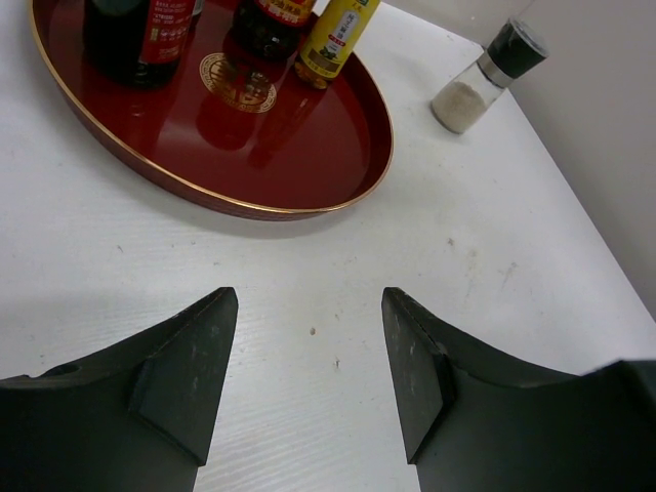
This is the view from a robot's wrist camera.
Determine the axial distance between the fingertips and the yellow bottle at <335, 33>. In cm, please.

29.6 cm

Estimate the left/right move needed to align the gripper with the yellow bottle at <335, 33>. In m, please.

Right by 0.018 m

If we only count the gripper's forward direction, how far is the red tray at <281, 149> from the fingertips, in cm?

19.7 cm

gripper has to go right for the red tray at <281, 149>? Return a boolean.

False

